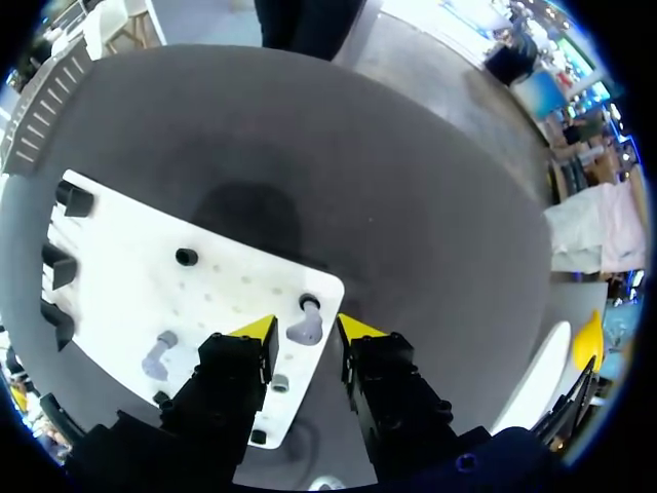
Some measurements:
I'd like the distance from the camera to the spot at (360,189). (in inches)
From the lens, the spot at (360,189) is about 5.7 in away.
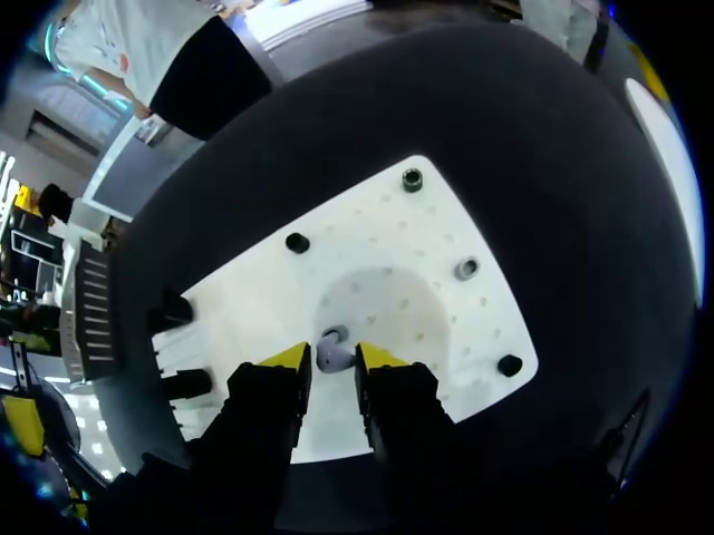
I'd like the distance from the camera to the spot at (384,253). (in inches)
From the lens, the spot at (384,253) is about 5.2 in away.
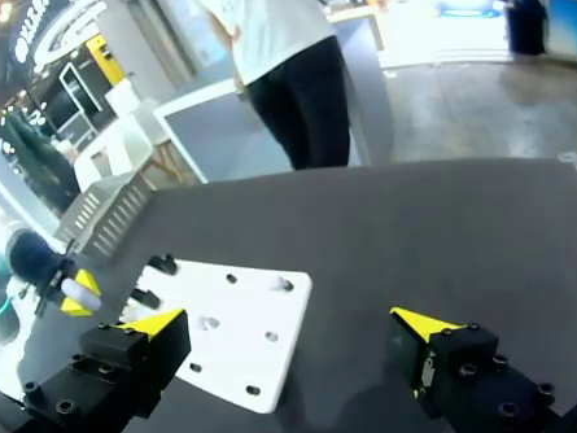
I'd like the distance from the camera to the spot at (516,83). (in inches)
From the lens, the spot at (516,83) is about 56.1 in away.
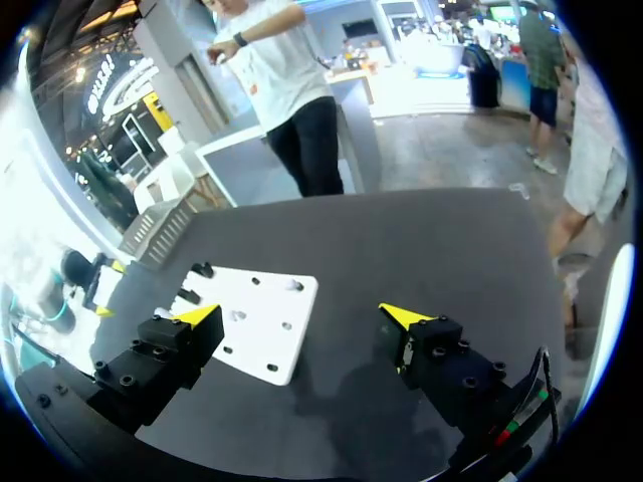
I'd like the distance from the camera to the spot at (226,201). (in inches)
From the lens, the spot at (226,201) is about 88.4 in away.
